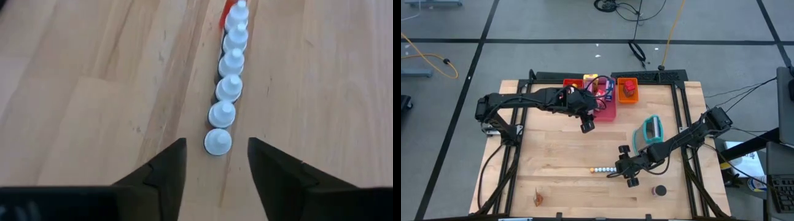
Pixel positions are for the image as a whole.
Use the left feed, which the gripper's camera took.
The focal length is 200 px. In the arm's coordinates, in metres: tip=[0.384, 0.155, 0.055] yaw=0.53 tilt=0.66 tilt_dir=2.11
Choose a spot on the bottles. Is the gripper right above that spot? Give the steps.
Bottles: at (227, 79)
Where the gripper would land: (214, 148)
Error right in the picture ≈ 0.009 m
Error up in the picture ≈ 0.043 m
Picture right, in the arm's axes = (cos(yaw), sin(yaw)) = (cos(0.53), sin(0.53)) = (0.863, 0.506)
Picture up, in the arm's axes = (-sin(yaw), cos(yaw)) = (-0.506, 0.863)
Move = error right · picture right + error up · picture up = 0.009 · (0.863, 0.506) + 0.043 · (-0.506, 0.863) = (-0.014, 0.042) m
Target = tip + move = (0.384, 0.155) + (-0.014, 0.042) = (0.370, 0.197) m
Distance to move = √((-0.014)² + 0.042²) = 0.044 m
Lined up (within 0.02 m)? 0.044 ≥ 0.02, so no
